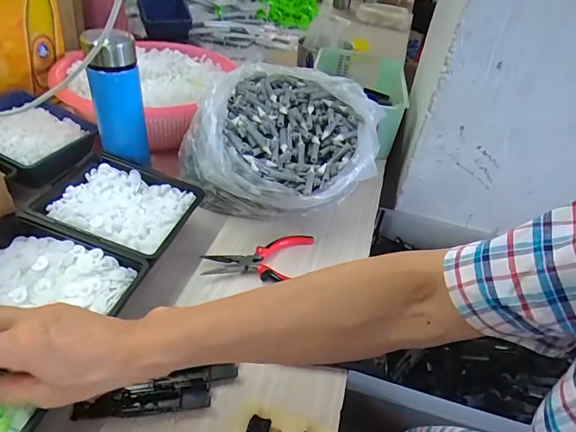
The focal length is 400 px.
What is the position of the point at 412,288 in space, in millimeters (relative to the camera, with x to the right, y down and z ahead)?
(93, 54, 300)

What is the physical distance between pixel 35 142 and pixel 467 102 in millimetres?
664

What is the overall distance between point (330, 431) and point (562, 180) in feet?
1.820

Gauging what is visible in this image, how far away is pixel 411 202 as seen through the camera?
0.743m

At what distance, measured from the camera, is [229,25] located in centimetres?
132.2

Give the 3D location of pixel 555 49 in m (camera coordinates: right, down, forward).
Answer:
(0.360, -0.224, 0.540)

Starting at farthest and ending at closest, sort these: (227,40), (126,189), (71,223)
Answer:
(227,40), (126,189), (71,223)

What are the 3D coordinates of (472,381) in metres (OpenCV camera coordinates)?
(0.249, 0.223, 0.541)

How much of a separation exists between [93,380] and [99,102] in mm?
381

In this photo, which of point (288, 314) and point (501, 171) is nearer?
point (288, 314)

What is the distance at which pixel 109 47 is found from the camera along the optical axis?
0.500 m

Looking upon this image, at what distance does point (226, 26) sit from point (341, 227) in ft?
3.260

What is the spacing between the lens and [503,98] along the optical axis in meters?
0.598

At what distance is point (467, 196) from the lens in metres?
0.714

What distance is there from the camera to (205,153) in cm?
51.9

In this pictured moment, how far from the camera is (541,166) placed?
64.0cm

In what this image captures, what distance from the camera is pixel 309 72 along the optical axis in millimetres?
634

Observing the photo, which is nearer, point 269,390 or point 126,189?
point 269,390

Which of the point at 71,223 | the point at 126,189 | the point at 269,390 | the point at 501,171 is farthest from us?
the point at 501,171

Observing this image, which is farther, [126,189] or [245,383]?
[126,189]

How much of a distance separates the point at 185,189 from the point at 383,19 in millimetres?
1811

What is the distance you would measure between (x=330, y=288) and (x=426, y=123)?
1.480ft

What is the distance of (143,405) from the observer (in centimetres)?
37.7
